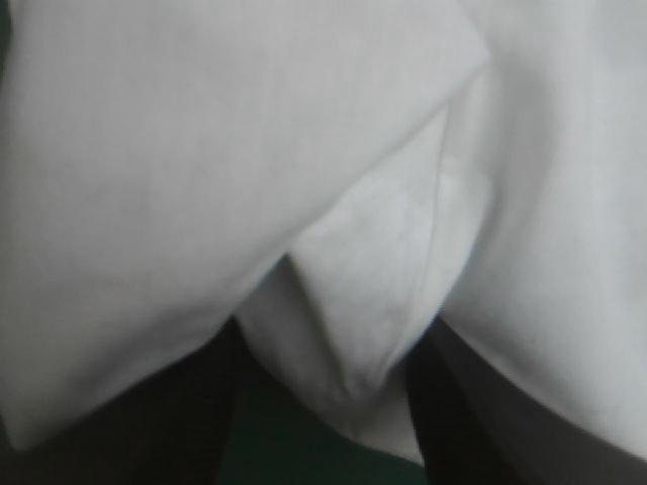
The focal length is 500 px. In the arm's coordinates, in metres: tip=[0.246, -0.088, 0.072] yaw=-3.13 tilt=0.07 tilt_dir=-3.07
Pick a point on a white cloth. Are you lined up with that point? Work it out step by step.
White cloth: pixel (432, 156)
Spot straight below the gripper: (326, 348)
Error right in the picture ≈ 0.022 m
Error up in the picture ≈ 0.048 m
Picture right, in the arm's axes = (cos(yaw), sin(yaw)) = (cos(-3.13), sin(-3.13)) = (-1.000, -0.012)
Picture up, in the arm's axes = (-sin(yaw), cos(yaw)) = (0.012, -1.000)
Move = error right · picture right + error up · picture up = 0.022 · (-1.000, -0.012) + 0.048 · (0.012, -1.000) = (-0.021, -0.048) m
Target = tip + move = (0.246, -0.088) + (-0.021, -0.048) = (0.225, -0.136) m
Length of the move = √((-0.021)² + (-0.048)²) = 0.052 m
Lined up (within 0.02 m)? 0.052 ≥ 0.02, so no
